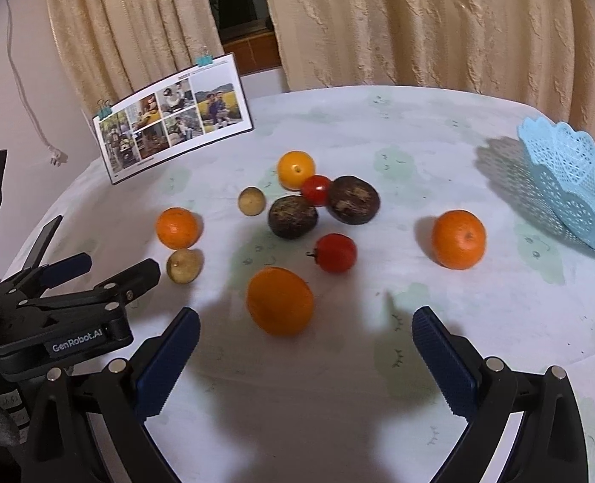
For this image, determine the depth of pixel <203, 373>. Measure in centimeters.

14.2 centimeters

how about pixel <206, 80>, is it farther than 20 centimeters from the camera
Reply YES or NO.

YES

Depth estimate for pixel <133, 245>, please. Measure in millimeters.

251 millimeters

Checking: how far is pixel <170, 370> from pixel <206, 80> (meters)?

0.435 meters

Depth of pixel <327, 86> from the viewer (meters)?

0.639 meters

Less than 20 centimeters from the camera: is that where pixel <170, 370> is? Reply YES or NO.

YES

